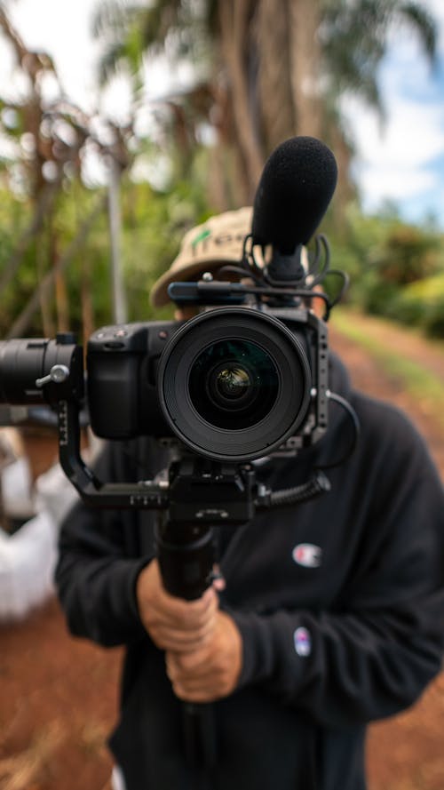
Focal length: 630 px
Q1. Who's closer to the camera, the shotgun microphone or the beige cap?
A1. The shotgun microphone.

Q2. How wide does the shotgun microphone measure (centimetres)?
A2. 6.1 cm.

Q3. What would a ruler say the camera at [213, 381] is, lengthwise (centimetres)?
A3. 18.8 cm.

Q4. Depth reading at the camera at [213, 381] (centimetres)?
A4. 49.9 cm.

